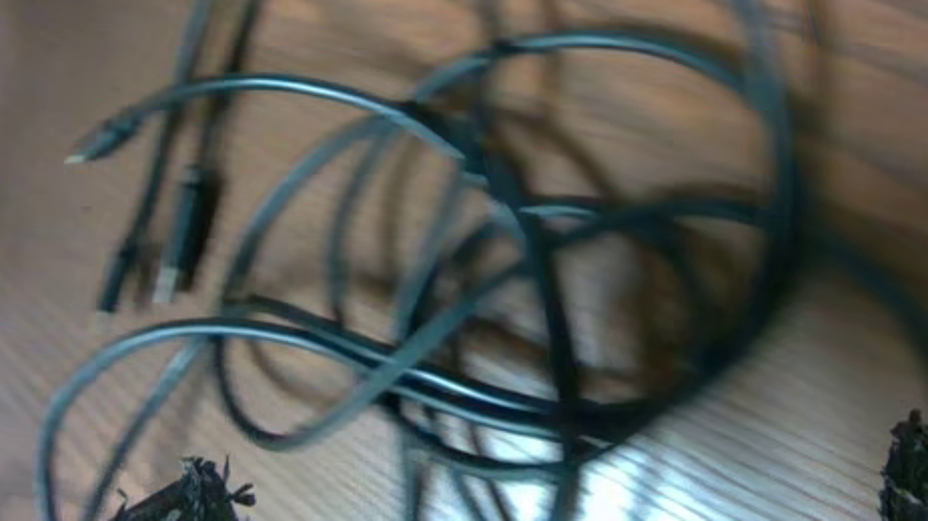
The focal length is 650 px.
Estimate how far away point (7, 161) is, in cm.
26.4
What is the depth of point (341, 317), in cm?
18.8
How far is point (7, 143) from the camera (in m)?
0.27
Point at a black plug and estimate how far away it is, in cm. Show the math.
Position in the image: (199, 187)
Opposite edges: (172, 299), (205, 169)
Span in the image = √((205 − 172)² + (299 − 169)²) = 134 px
Real span ≈ 4.5 cm
Distance from the camera = focal length × real span ÷ span in the image = 650 × 4.5 ÷ 134 = 21.8 cm
